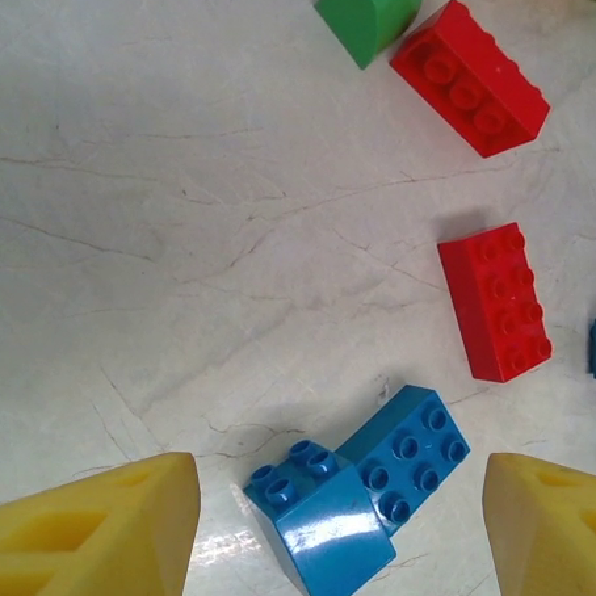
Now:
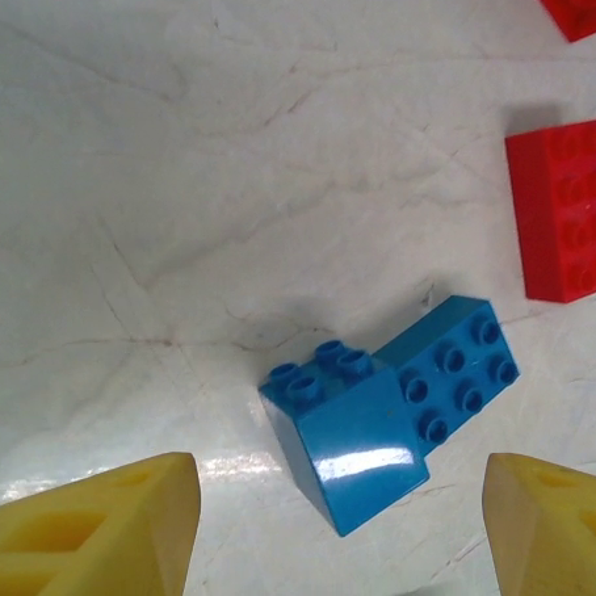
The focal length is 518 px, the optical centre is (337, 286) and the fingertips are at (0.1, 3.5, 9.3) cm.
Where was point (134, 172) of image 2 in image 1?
[125, 322]
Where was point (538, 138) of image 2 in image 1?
[464, 244]
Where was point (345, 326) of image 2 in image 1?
[314, 425]
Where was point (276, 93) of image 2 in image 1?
[238, 239]
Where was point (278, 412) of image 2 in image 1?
[261, 512]
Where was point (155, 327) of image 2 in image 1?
[150, 449]
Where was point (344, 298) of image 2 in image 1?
[311, 401]
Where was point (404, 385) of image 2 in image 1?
[367, 475]
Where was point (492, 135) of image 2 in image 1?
[426, 244]
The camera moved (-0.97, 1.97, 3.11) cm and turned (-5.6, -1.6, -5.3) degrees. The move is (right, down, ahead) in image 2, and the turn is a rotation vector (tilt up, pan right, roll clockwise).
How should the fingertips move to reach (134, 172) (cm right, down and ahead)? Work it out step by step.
Match in image 1: (125, 322)
Lens distortion: small
Corrected for the turn = (125, 322) rotated by (5.6, 1.6, 5.3) degrees = (142, 252)
Shift in y = 252 − 172 = 80 px
Pixels from centre = 252 − 286 = -34 px
Depth = (focal length × move down − pixels from centre × move ahead) ÷ shift = (518 × 1.97 − (-34) × 3.11) ÷ 80 = (1020.46 − (-105.74)) ÷ 80 = 1126.2 ÷ 80 = 14.1 cm
Right of the camera = (x − centre x) × depth ÷ focal length = (134 − 337) × 14.1 ÷ 518 = -5.5 cm
Down from the camera = (y − centre y) × depth ÷ focal length = (172 − 286) × 14.1 ÷ 518 = -3.1 cm
Offset = (right, down, depth) − fingertips = (-5.5, -3.1, 14.1) − (0.1, 3.5, 9.3) = (-5.6, -6.6, 4.8) cm
Between the fingers? no
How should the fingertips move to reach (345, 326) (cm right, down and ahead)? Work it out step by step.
Match in image 1: (314, 425)
Lens distortion: small
Corrected for the turn = (314, 425) rotated by (5.6, 1.6, 5.3) degrees = (319, 370)
Shift in y = 370 − 326 = 44 px
Pixels from centre = 370 − 286 = 84 px
Depth = (focal length × move down − pixels from centre × move ahead) ÷ shift = (518 × 1.97 − 84 × 3.11) ÷ 44 = (1020.46 − 261.24) ÷ 44 = 759.22 ÷ 44 = 17.3 cm
Right of the camera = (x − centre x) × depth ÷ focal length = (345 − 337) × 17.3 ÷ 518 = 0.3 cm
Down from the camera = (y − centre y) × depth ÷ focal length = (326 − 286) × 17.3 ÷ 518 = 1.3 cm
Offset = (right, down, depth) − fingertips = (0.3, 1.3, 17.3) − (0.1, 3.5, 9.3) = (0.2, -2.2, 8.0) cm
Between the fingers? no
